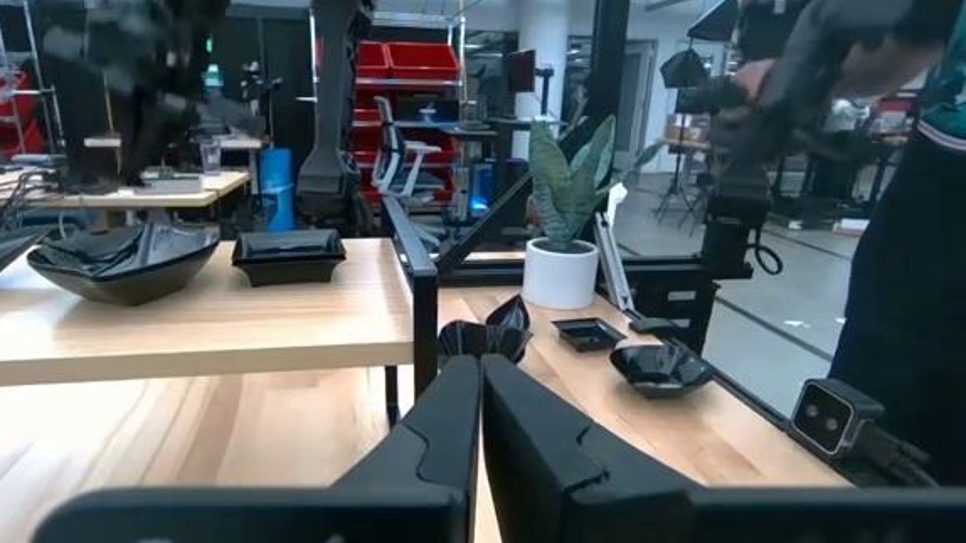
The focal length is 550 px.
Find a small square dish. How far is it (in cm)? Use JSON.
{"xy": [589, 335], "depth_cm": 60.1}
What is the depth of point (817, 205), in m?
4.266
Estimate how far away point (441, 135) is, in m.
3.529
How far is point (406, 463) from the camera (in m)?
0.064
